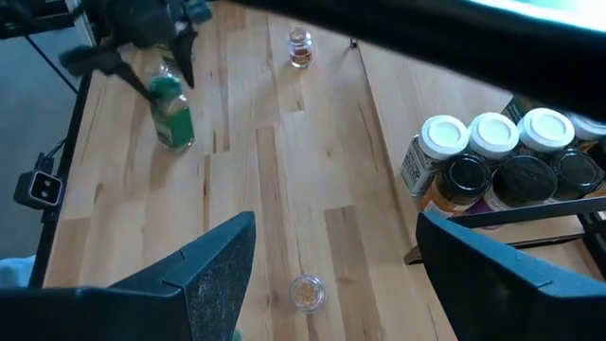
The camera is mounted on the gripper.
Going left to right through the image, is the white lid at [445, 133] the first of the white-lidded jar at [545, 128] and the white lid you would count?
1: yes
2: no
1: yes
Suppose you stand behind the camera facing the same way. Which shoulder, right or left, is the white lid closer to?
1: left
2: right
2: right
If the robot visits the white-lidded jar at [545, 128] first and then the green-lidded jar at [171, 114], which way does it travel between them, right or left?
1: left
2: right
1: left
